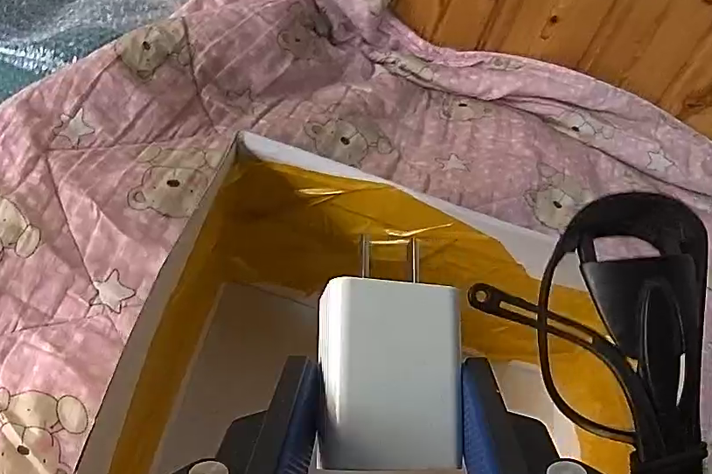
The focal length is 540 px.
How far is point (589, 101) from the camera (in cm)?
44.7
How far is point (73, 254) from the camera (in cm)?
26.8
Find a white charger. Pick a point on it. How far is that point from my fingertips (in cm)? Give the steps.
Where the fingertips would meet: pixel (384, 372), depth ≈ 13.1 cm
White charger: pixel (387, 336), depth ≈ 11.3 cm
Forward = object depth - fingertip depth = 11.3 - 13.1 = -1.8 cm
Right of the fingertips ≈ 0.1 cm
Down from the fingertips ≈ -1.3 cm
Total distance = √(forward² + right² + down²) = √((-1.8)² + 0.1² + (-1.3)²) = 2.2 cm
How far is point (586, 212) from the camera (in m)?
0.135
